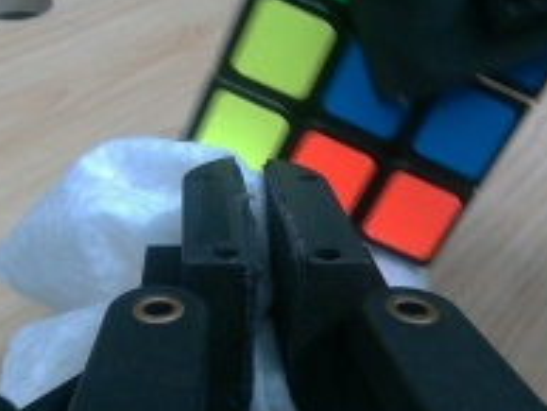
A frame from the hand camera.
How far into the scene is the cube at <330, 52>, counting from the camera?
about 11.1 cm

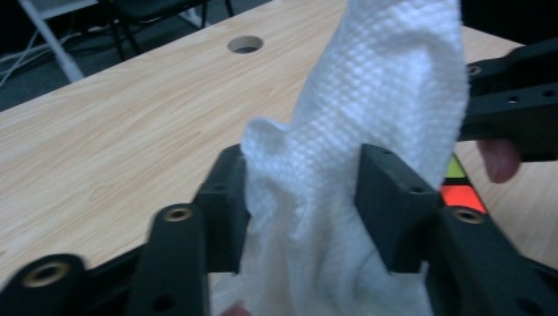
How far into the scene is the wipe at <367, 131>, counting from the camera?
about 9.9 cm

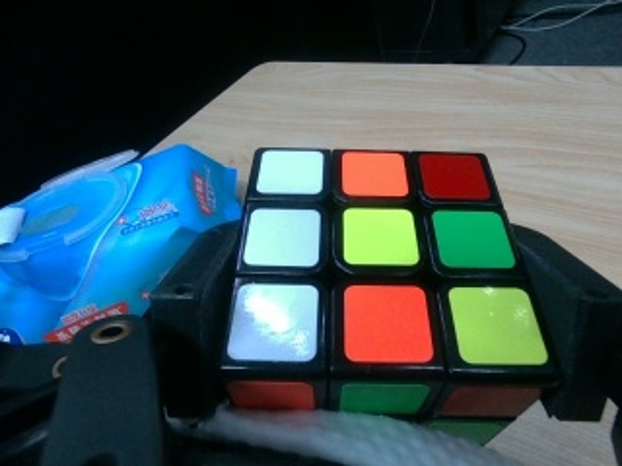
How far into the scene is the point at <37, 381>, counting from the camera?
about 6.9 cm

